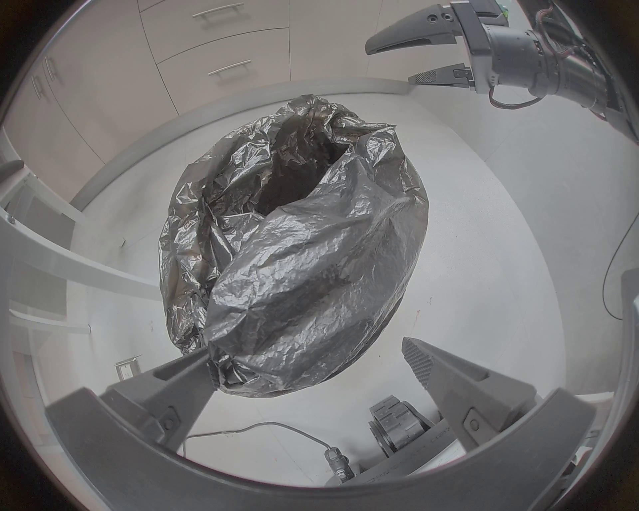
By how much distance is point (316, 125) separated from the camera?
0.175 m

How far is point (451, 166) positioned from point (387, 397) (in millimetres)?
829

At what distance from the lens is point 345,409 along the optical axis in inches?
10.86

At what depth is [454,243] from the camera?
0.425 m

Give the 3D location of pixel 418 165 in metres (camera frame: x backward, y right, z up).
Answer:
(-0.521, 0.357, 0.326)

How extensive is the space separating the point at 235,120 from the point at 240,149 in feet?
2.273

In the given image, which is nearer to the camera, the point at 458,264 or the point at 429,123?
the point at 458,264

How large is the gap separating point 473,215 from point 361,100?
0.752m

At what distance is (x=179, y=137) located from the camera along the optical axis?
0.518 meters

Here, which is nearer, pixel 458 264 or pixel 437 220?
pixel 458 264

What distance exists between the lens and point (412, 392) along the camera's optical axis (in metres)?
0.291

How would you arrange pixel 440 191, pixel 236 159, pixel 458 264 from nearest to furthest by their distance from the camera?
pixel 236 159 < pixel 458 264 < pixel 440 191

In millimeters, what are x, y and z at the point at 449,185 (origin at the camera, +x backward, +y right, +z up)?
(-506, 472, 255)

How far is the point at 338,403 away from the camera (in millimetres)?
280

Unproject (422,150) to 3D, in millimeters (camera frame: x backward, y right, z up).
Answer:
(-558, 413, 422)

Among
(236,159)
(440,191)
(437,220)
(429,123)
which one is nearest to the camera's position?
(236,159)

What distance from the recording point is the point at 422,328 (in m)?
0.343

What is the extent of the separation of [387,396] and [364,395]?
53mm

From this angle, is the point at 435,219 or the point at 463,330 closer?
the point at 463,330

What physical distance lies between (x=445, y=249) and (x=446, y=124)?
874 mm

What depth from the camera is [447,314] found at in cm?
35.6

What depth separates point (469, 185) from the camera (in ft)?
1.723

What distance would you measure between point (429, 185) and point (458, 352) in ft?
1.687
